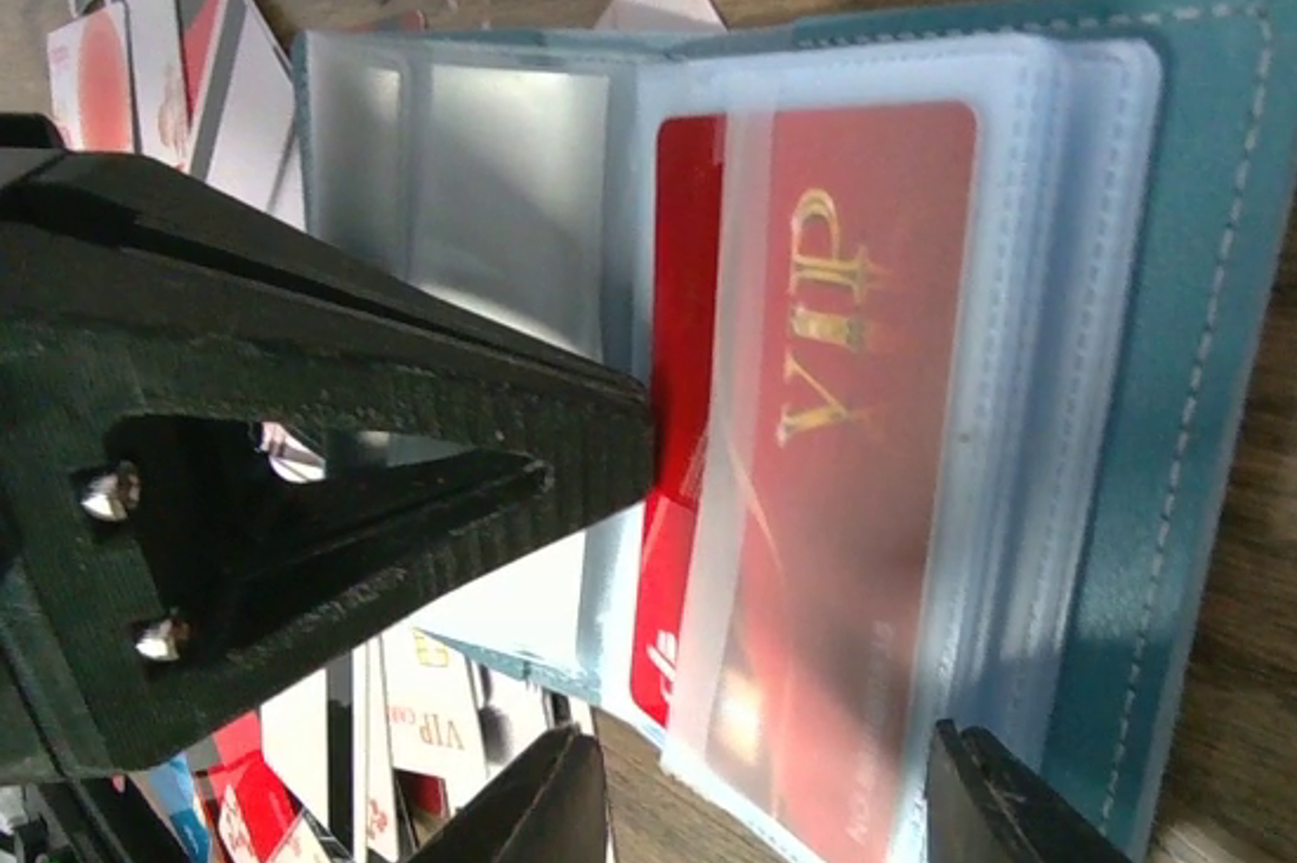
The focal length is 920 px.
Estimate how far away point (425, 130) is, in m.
0.128
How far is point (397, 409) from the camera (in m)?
0.109
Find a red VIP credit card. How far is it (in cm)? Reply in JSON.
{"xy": [840, 350], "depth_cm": 9.8}
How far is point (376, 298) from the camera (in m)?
0.116
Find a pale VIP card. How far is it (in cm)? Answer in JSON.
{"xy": [432, 703], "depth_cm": 17.9}
